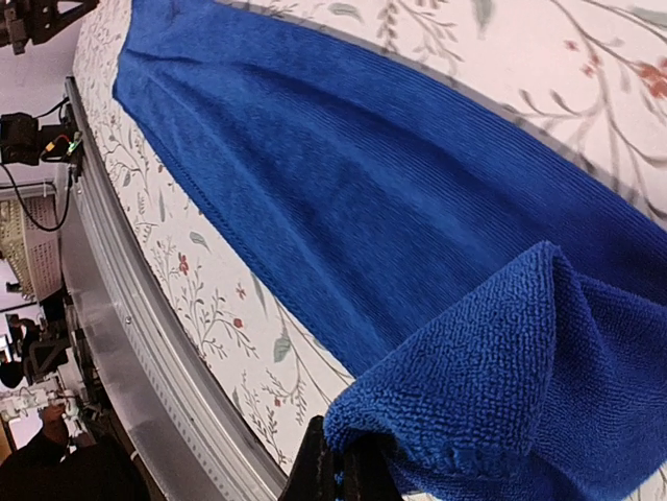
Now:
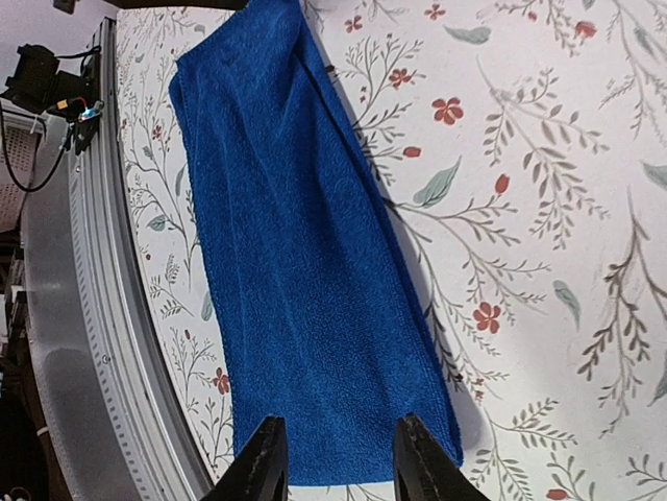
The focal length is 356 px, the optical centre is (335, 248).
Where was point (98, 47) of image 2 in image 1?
[67, 98]
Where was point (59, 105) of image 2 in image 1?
[48, 148]
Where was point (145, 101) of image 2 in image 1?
[102, 108]
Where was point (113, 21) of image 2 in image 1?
[73, 77]
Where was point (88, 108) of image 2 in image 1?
[71, 141]
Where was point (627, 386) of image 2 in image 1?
[443, 35]
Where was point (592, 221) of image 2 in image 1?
out of view
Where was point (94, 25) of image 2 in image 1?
[60, 88]
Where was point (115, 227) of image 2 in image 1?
[109, 209]
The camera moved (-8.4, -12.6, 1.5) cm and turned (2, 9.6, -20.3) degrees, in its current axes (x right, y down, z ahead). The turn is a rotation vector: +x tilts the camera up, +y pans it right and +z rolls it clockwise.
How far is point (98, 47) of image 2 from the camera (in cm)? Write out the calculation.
Match in image 1: (67, 98)
Lens distortion: too large to triangulate
Depth ≈ 44.1 cm
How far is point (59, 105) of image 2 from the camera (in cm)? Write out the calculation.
Match in image 1: (48, 148)
Lens distortion: too large to triangulate
Depth ≈ 38.3 cm
